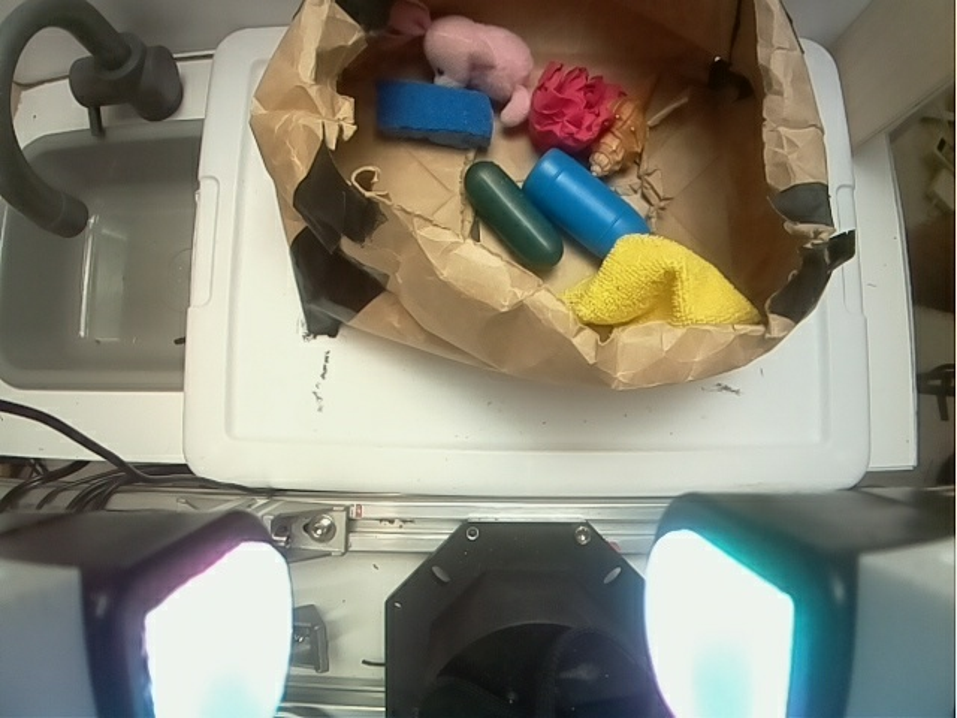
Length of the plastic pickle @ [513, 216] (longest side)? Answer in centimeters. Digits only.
7.3
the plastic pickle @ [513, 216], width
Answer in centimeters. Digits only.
2.6
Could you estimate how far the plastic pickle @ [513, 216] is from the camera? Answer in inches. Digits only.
10.7
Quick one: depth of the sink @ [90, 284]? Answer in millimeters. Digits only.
299
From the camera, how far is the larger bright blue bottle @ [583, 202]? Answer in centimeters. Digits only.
26.5
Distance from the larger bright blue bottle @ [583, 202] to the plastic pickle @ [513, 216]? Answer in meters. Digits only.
0.038
